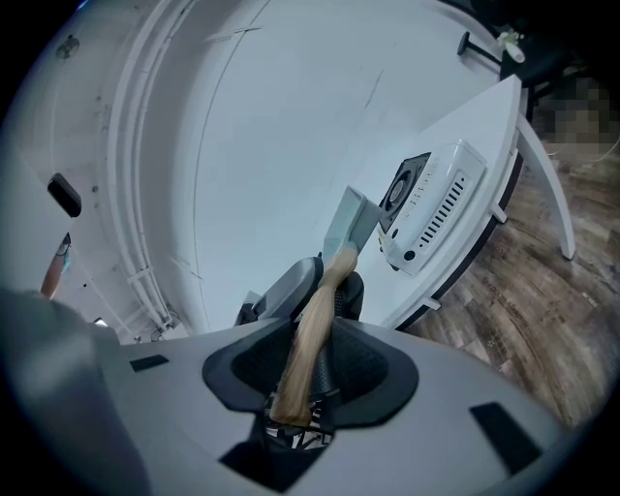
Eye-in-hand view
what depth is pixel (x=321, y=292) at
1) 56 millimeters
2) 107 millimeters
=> 2
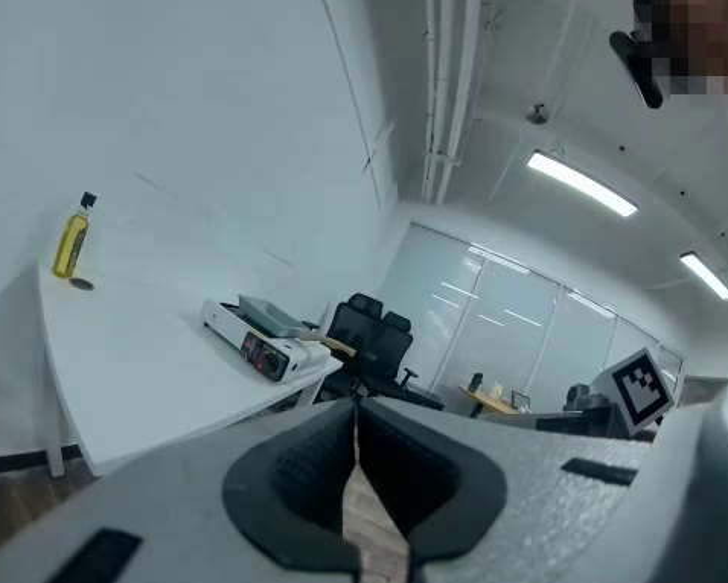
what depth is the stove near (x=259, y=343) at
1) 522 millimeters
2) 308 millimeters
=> 1
